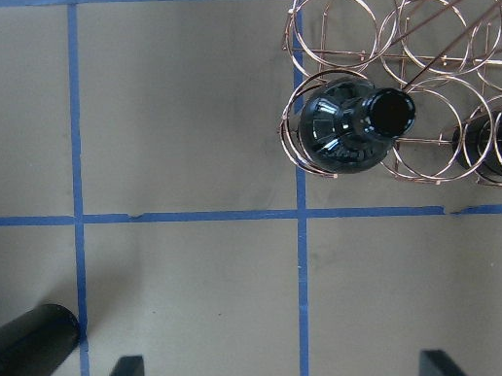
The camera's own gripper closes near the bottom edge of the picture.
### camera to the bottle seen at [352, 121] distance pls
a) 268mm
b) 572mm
a)

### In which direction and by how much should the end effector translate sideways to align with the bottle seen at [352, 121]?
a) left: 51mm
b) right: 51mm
b)

